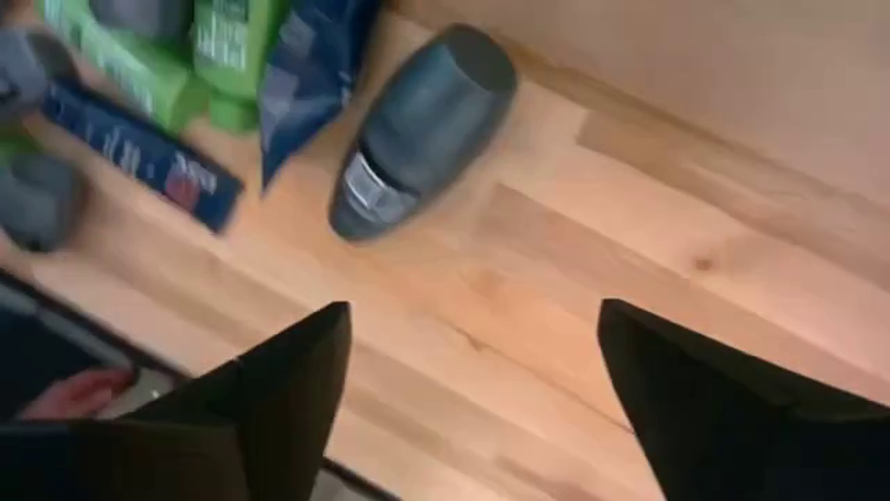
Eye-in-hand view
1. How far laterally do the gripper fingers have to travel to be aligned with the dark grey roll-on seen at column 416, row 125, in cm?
1.9 centimetres to the left
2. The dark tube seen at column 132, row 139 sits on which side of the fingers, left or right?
left
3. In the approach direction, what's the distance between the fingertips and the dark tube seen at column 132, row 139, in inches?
5.7 inches
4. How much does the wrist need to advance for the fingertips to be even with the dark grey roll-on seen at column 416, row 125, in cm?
6.6 centimetres
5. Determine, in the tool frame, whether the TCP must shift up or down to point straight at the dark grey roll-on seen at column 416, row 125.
up
